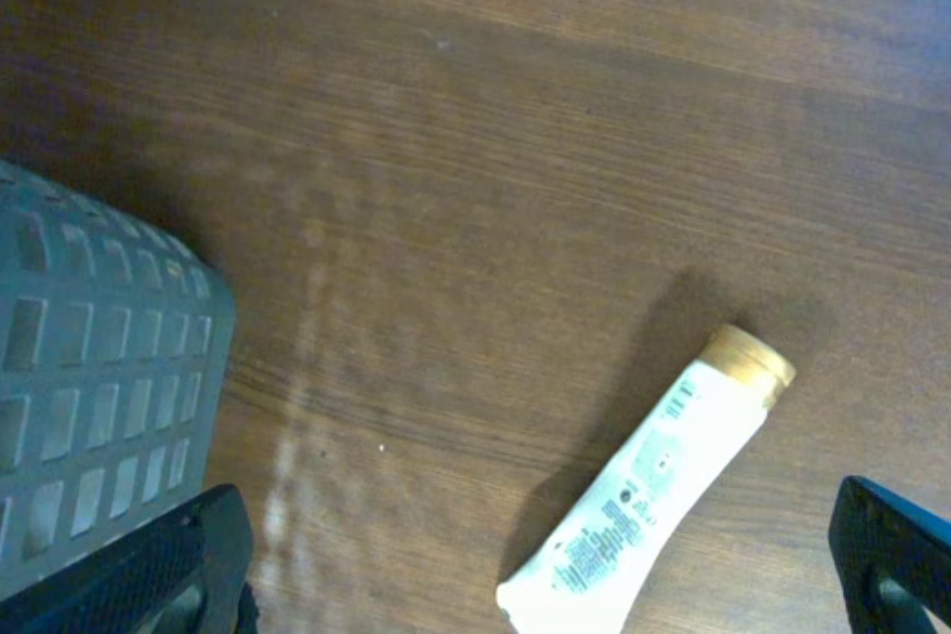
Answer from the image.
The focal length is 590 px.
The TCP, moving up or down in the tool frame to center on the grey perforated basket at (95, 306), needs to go 31 millimetres down.
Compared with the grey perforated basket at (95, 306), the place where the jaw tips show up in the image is lower.
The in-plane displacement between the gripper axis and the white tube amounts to 14 millimetres right and 203 millimetres down.
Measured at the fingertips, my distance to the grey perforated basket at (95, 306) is 229 millimetres.
